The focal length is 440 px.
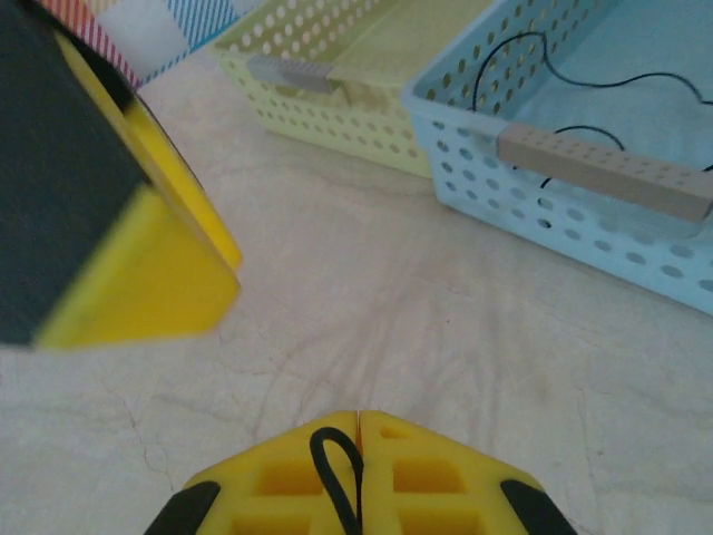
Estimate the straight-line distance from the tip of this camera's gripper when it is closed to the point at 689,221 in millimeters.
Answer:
140

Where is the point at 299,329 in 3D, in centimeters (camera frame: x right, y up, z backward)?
(-3.1, -3.6, -26.0)

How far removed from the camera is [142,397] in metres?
0.26

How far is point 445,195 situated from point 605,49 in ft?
0.62

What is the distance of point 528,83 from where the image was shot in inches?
12.07

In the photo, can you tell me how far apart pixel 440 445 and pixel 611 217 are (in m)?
0.16

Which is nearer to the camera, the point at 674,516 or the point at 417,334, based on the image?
the point at 674,516

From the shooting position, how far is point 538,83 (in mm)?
315

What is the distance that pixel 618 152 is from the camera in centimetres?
16.1

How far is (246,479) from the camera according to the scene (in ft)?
0.21

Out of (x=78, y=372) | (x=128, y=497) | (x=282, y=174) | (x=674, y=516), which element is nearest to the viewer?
(x=674, y=516)

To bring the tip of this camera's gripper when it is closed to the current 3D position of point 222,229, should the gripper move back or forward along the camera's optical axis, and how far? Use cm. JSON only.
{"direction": "forward", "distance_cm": 5.6}

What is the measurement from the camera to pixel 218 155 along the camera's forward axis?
15.80 inches

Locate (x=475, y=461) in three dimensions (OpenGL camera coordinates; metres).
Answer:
(0.020, -0.030, -0.069)

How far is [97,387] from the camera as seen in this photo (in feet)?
0.91

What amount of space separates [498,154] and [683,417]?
0.13 m

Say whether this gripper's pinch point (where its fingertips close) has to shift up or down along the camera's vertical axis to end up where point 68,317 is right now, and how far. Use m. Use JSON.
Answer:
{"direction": "up", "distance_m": 0.027}

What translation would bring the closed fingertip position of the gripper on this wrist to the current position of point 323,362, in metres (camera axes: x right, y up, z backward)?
(-0.017, -0.017, -0.149)

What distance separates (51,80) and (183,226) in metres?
0.03

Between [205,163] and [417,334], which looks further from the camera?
[205,163]

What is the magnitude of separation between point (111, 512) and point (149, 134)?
0.652 ft

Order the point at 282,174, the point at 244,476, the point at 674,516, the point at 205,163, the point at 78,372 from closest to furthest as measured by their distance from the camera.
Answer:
the point at 244,476 < the point at 674,516 < the point at 78,372 < the point at 282,174 < the point at 205,163

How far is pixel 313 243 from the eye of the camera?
299 millimetres

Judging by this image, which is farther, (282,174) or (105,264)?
(282,174)

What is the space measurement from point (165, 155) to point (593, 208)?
17.3cm

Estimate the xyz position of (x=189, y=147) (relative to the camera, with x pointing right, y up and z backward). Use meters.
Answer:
(-0.157, 0.118, -0.425)

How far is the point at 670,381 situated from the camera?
0.19 meters
